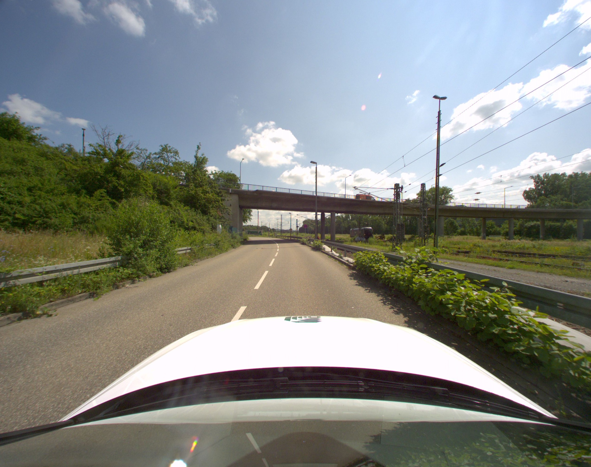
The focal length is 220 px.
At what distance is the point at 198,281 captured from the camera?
23.9 ft

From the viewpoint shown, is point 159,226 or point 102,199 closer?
point 159,226

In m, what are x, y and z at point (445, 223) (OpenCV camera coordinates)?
(36.95, -2.19, 56.18)

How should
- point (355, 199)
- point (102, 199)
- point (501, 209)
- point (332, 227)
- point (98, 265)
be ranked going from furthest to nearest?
point (501, 209)
point (332, 227)
point (355, 199)
point (102, 199)
point (98, 265)

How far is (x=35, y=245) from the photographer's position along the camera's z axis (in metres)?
8.26

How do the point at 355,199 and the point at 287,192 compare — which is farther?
the point at 355,199

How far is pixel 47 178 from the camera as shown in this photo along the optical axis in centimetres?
1771

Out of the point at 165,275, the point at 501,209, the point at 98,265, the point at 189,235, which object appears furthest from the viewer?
the point at 501,209

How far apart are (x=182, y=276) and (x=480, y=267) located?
13.6m

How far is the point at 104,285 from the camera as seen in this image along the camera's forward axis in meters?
5.84

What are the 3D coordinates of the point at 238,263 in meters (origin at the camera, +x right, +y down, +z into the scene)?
(-3.22, 1.60, 11.62)

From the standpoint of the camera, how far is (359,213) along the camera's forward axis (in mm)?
57773

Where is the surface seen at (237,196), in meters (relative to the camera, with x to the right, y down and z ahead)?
(-9.22, -5.29, 32.85)

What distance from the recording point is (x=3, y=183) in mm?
12947

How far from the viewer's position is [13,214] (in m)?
12.6

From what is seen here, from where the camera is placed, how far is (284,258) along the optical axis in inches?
524

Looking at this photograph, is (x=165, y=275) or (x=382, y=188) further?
(x=382, y=188)

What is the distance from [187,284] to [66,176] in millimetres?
21476

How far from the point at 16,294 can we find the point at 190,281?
12.0 ft

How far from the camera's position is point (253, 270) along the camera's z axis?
9204 mm

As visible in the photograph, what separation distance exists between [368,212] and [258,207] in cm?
2878

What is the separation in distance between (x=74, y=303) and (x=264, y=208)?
40565 millimetres

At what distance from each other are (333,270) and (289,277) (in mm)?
2068
